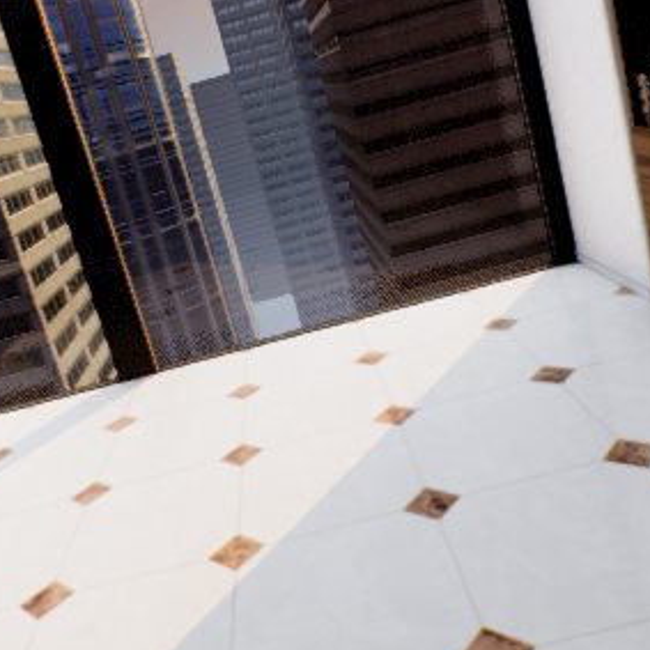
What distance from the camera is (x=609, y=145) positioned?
13.0 ft

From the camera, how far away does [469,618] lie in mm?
2303

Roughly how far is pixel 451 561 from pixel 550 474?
566mm

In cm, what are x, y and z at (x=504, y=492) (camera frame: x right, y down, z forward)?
(63, 59, 283)

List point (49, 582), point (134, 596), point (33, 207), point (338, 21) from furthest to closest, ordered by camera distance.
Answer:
point (33, 207) → point (338, 21) → point (49, 582) → point (134, 596)

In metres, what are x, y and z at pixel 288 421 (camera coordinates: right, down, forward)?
(-0.20, 0.46, 3.79)

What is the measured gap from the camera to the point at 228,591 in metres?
2.66

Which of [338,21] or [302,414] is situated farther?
[338,21]

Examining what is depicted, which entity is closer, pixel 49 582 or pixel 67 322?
pixel 49 582

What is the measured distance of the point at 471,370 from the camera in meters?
3.82

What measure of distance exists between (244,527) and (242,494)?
243 millimetres

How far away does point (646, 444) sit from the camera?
2899 millimetres

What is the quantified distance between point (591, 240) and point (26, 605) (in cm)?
364

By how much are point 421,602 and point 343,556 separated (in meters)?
0.37

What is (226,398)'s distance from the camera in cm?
425

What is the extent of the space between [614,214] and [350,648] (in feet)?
9.49

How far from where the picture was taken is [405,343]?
4.37 meters

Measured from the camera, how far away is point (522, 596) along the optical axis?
7.68 feet

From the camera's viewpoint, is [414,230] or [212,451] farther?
[414,230]

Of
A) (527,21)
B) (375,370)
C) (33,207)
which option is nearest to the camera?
(375,370)

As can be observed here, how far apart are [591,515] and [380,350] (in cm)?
191

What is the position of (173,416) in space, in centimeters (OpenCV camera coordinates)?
(-87, 50, 419)

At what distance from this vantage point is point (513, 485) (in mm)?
2852
